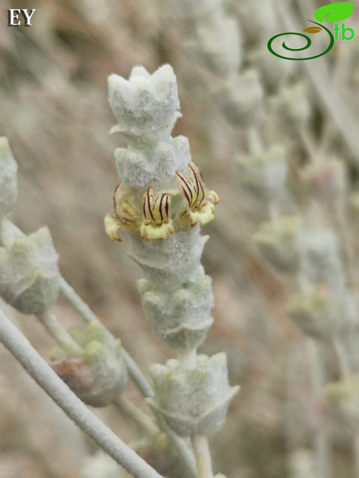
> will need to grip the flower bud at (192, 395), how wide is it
0.5 inches.
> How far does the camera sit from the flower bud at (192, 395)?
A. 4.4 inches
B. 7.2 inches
A
